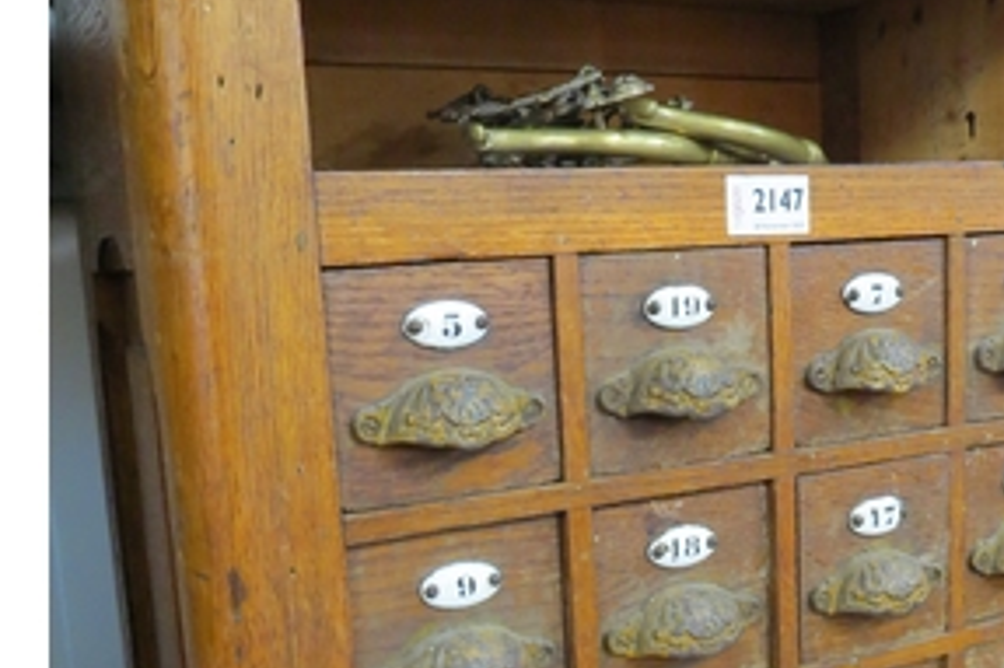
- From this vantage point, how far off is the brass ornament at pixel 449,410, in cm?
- approximately 78.7 cm
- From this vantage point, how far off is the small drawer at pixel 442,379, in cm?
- approximately 79.2 cm
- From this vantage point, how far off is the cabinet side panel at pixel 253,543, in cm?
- approximately 76.8 cm
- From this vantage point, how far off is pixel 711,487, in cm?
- approximately 89.2 cm
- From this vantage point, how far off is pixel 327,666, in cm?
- approximately 79.1 cm
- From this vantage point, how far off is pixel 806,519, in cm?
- approximately 93.1 cm
